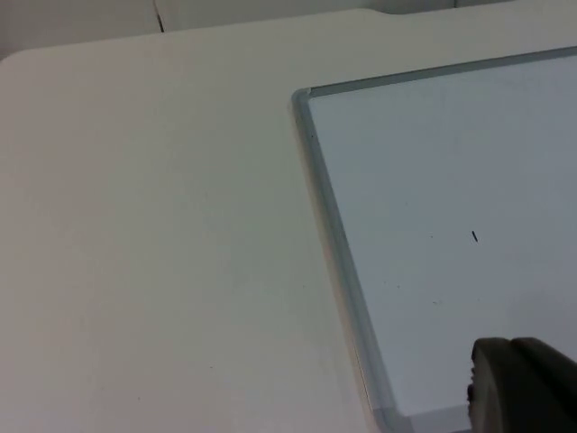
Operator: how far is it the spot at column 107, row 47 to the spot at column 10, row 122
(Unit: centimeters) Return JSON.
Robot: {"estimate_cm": 16.1}
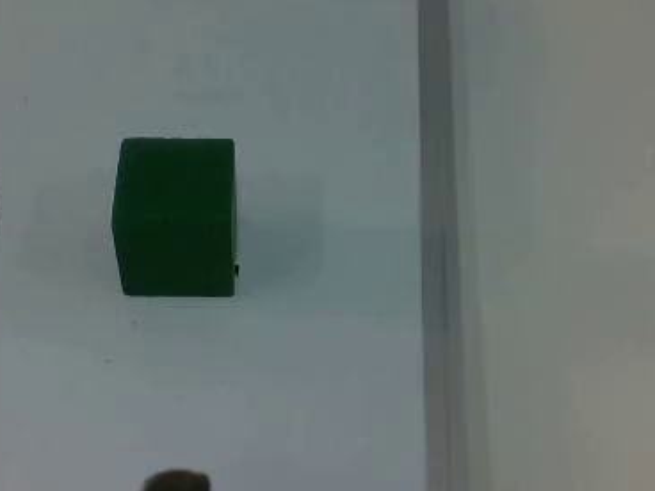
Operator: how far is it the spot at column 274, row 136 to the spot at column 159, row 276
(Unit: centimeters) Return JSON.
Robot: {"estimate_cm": 11.4}
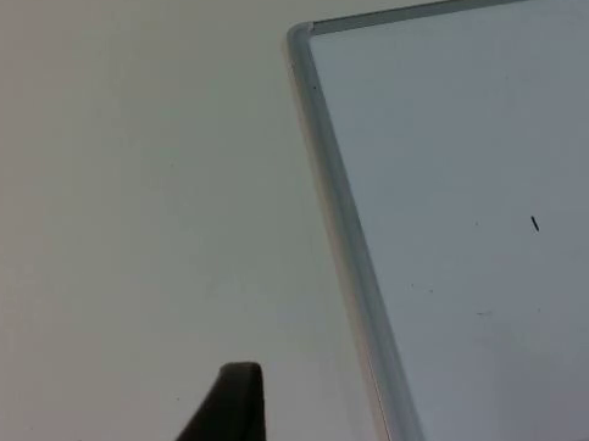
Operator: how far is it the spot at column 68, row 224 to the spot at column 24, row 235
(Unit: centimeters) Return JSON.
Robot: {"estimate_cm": 2.8}
